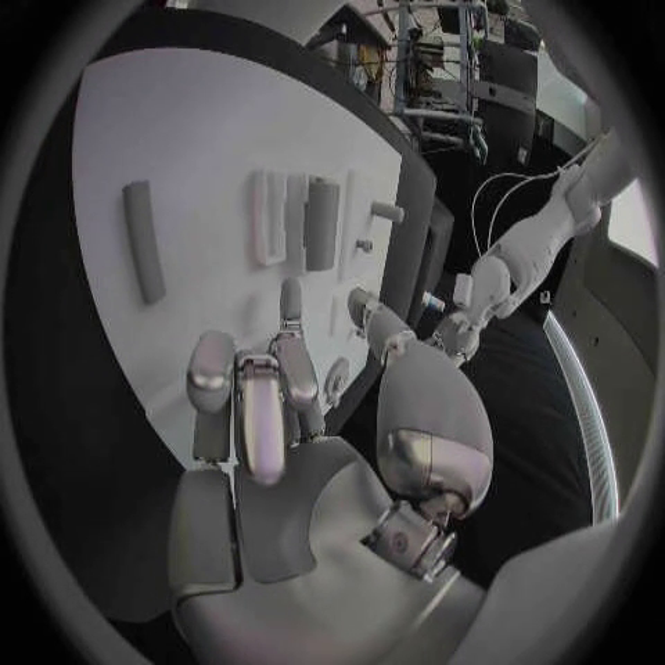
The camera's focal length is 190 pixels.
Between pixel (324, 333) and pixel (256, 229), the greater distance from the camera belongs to pixel (324, 333).
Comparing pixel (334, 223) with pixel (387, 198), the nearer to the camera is pixel (334, 223).
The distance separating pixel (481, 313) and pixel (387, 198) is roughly 23.6 cm.
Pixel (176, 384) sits 10.7 cm from the camera.
